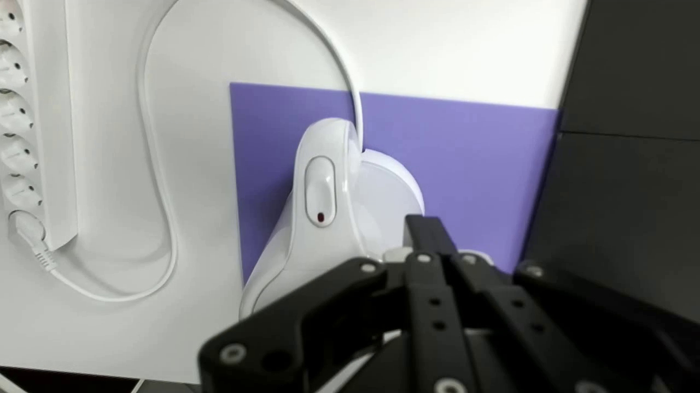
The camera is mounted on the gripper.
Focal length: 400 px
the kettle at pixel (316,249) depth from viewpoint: 22 cm.
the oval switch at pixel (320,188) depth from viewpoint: 22 cm.
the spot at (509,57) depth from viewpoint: 33 cm.
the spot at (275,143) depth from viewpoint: 39 cm.
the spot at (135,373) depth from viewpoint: 57 cm.
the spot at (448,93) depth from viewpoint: 35 cm.
